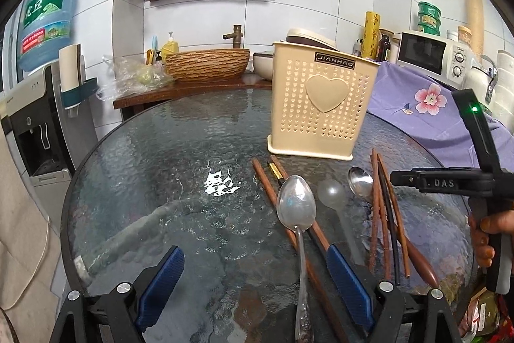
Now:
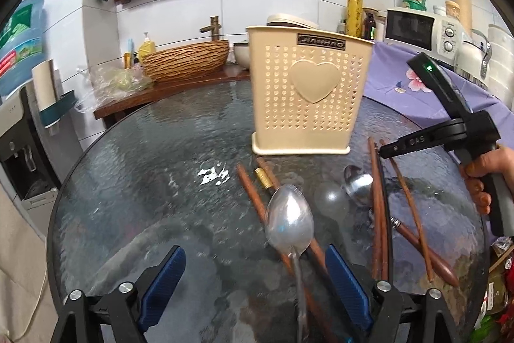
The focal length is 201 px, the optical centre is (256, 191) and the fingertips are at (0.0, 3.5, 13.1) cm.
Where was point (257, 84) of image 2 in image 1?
[277, 91]
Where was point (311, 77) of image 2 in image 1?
[324, 90]
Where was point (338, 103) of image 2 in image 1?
[345, 115]
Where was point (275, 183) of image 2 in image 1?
[286, 176]
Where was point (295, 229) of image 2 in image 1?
[301, 211]
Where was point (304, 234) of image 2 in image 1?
[308, 216]
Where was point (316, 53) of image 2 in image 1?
[330, 70]
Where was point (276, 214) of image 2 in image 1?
[286, 196]
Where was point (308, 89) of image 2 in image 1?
[320, 100]
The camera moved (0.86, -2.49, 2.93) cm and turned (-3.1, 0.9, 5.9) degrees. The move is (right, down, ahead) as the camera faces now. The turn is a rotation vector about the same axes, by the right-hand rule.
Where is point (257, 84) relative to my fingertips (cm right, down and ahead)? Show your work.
Match in image 1: (277, 91)
Lens distortion: too large to triangulate
Estimated depth: about 19.0 cm
Right of the camera: about 0.2 cm
Down from the camera: about -11.2 cm
From the fingertips = (right, down, depth) - fingertips = (0.2, -11.2, 19.0) - (0.0, 3.5, 13.1) = (0.2, -14.7, 5.9) cm
Between the fingers? no
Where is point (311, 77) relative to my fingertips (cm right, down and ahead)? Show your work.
Match in image 1: (324, 90)
Lens distortion: too large to triangulate
Estimated depth: about 18.2 cm
Right of the camera: about 5.9 cm
Down from the camera: about -11.9 cm
From the fingertips = (right, down, depth) - fingertips = (5.9, -11.9, 18.2) - (0.0, 3.5, 13.1) = (5.9, -15.4, 5.1) cm
Between the fingers? no
